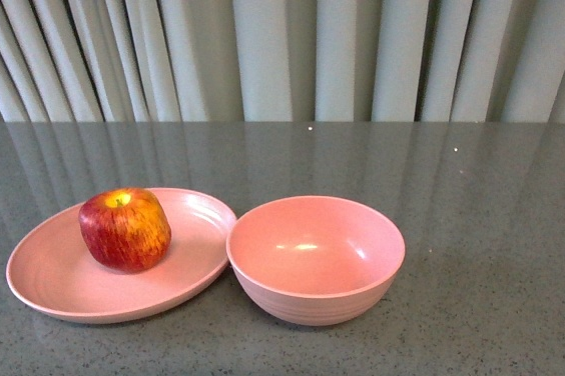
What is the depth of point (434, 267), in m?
0.360
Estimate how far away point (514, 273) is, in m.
0.353
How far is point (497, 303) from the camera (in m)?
0.322
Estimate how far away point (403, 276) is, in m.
0.349
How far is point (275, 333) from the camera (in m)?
0.295
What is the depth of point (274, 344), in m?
0.285
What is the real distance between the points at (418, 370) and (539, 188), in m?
0.350
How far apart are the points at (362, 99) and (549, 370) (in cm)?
55.9
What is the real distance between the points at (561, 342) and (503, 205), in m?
0.208
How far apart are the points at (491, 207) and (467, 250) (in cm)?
10.4
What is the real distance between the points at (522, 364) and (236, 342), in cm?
20.0
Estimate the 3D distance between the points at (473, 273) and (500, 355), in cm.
9.3
